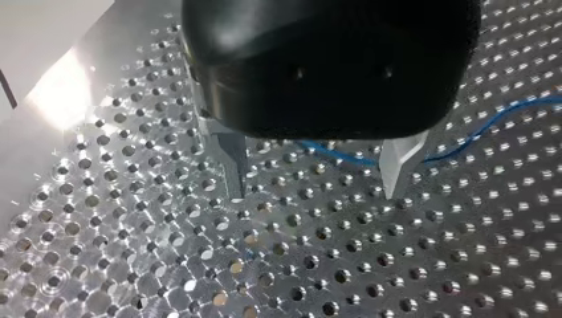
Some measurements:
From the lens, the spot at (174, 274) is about 23.7 centimetres away.
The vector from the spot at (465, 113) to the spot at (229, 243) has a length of 19.2 centimetres.
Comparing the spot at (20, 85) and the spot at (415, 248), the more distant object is the spot at (20, 85).
